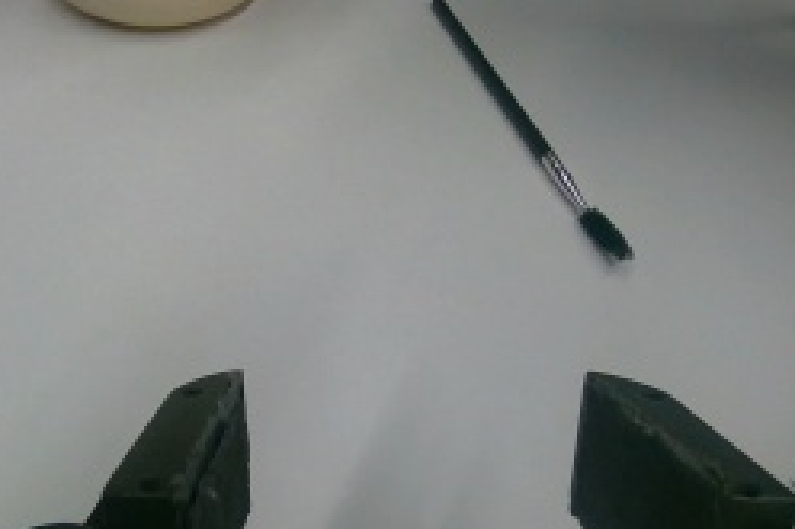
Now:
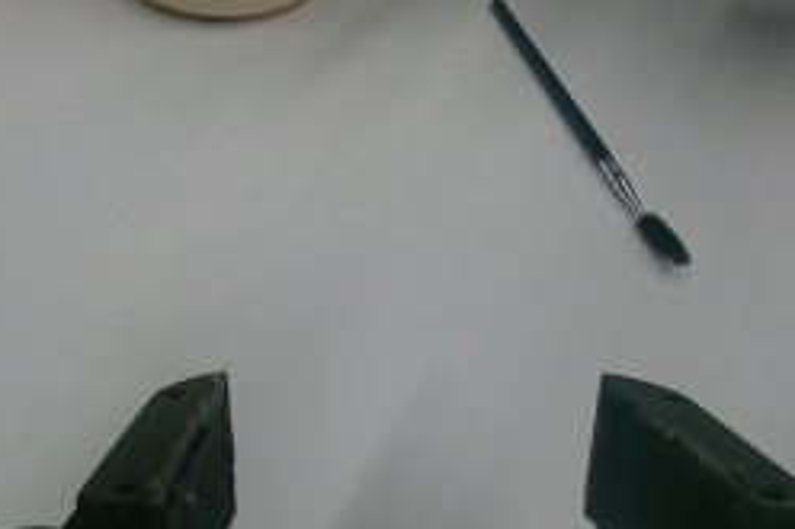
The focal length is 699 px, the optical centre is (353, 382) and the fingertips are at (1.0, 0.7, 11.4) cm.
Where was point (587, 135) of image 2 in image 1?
[529, 132]
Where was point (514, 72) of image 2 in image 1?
[457, 71]
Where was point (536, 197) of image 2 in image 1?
[482, 196]
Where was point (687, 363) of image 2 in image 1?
[640, 357]
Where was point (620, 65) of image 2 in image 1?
[559, 61]
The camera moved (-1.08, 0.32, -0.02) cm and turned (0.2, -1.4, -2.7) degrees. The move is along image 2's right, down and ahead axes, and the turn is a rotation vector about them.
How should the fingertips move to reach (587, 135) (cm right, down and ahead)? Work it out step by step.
Match in image 1: (529, 132)
Lens distortion: small
Corrected for the turn = (529, 132) rotated by (-0.2, 1.4, 2.7) degrees = (559, 142)
Parallax in x = 559 - 587 = -28 px
Pixels from centre = 559 - 353 = 206 px
Depth = (focal length * move right - pixels from centre * move ahead) / parallax = (699 * (-1.08) - 206 * (-0.02)) / (-28) = (-754.92 - (-4.12)) / (-28) = -750.8 / (-28) = 26.8 cm
Right of the camera = (x - centre x) * depth / focal length = (587 - 353) * 26.8 / 699 = 9.0 cm
Down from the camera = (y - centre y) * depth / focal length = (135 - 382) * 26.8 / 699 = -9.5 cm
From the fingertips = (right, down, depth) - fingertips = (9.0, -9.5, 26.8) - (1.0, 0.7, 11.4) = (8.0, -10.2, 15.4) cm
Would closing now pinch that exact spot? no
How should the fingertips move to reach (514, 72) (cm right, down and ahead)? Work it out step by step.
Match in image 1: (457, 71)
Lens distortion: small
Corrected for the turn = (457, 71) rotated by (-0.2, 1.4, 2.7) degrees = (489, 78)
Parallax in x = 489 - 514 = -25 px
Pixels from centre = 489 - 353 = 136 px
Depth = (focal length * move right - pixels from centre * move ahead) / parallax = (699 * (-1.08) - 136 * (-0.02)) / (-25) = (-754.92 - (-2.72)) / (-25) = -752.2 / (-25) = 30.1 cm
Right of the camera ≈ 7.0 cm
Down from the camera ≈ -13.5 cm
From the fingertips = (right, down, depth) - fingertips = (7.0, -13.5, 30.1) - (1.0, 0.7, 11.4) = (6.0, -14.2, 18.7) cm
Would closing now pinch that exact spot? no
